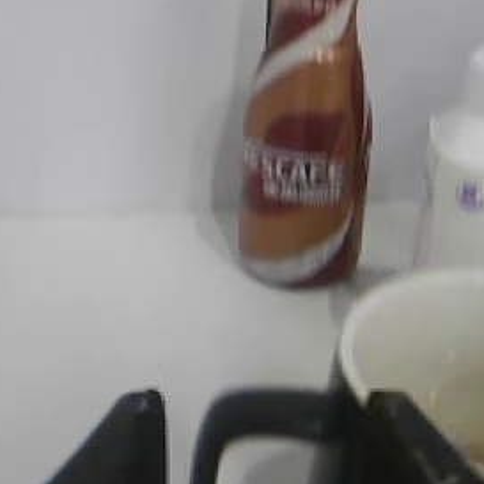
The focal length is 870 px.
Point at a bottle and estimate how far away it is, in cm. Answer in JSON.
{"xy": [307, 133], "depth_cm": 35.5}
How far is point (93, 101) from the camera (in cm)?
42.0
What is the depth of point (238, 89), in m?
0.432
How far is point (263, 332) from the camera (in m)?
0.355
